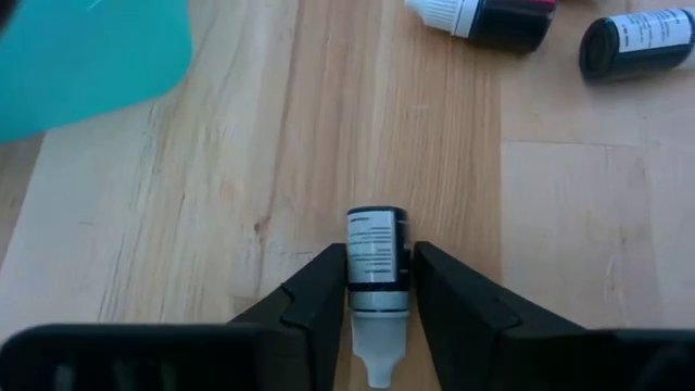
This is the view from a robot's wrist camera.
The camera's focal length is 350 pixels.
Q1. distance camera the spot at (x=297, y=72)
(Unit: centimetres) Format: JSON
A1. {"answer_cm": 13.4}

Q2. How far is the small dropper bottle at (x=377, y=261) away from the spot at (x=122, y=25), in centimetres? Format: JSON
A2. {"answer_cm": 10.2}

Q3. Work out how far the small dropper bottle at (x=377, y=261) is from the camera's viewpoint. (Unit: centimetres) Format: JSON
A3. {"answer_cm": 9.7}

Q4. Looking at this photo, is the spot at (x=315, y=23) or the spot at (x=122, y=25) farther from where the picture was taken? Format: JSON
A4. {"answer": "spot at (x=315, y=23)"}

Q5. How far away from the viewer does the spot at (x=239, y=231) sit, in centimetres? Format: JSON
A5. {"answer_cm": 12.1}

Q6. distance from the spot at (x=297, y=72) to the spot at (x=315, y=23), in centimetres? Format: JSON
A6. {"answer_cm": 2.3}

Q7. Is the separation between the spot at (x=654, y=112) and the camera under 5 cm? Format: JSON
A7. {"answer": false}

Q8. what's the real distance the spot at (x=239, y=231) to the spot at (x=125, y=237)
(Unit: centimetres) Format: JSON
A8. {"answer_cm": 4.3}

